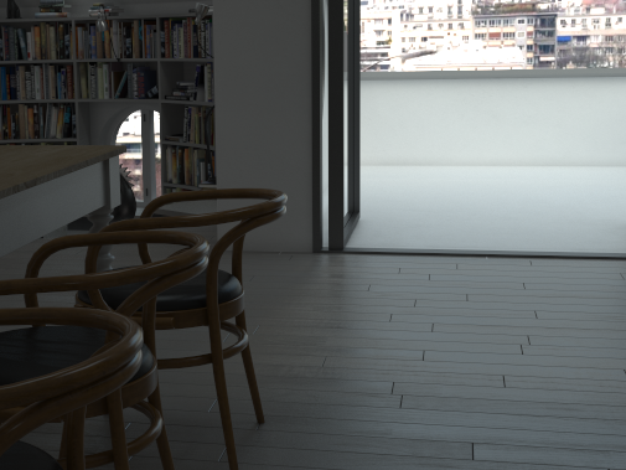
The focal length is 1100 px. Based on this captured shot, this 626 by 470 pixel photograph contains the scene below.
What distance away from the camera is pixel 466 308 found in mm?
4759

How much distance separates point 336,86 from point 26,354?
145 inches

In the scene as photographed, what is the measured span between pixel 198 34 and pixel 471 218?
362 centimetres

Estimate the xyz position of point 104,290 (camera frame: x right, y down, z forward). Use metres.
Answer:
(-0.57, 0.15, 2.95)

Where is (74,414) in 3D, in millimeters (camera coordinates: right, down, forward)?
(-395, 299, 1801)

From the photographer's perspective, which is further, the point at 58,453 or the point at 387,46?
the point at 387,46

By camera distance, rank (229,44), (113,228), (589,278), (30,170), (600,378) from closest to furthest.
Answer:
1. (113,228)
2. (30,170)
3. (600,378)
4. (589,278)
5. (229,44)

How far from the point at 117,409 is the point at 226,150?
12.4ft

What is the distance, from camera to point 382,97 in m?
9.67

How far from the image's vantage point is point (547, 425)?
132 inches

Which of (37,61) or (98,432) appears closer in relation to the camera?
(98,432)

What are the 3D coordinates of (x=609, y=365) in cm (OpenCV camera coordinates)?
(102, 45, 397)

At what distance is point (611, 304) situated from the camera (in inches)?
190

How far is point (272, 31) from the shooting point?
577 cm

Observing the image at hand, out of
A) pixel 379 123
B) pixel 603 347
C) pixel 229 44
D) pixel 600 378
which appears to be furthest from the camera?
pixel 379 123

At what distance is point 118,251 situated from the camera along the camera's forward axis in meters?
6.00

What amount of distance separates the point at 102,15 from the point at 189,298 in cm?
744

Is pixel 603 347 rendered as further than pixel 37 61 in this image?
No

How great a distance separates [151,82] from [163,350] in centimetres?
649

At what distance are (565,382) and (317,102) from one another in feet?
8.13

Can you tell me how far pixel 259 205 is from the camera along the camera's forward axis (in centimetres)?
288

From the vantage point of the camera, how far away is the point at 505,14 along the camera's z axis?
860 inches

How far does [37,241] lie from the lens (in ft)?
20.7
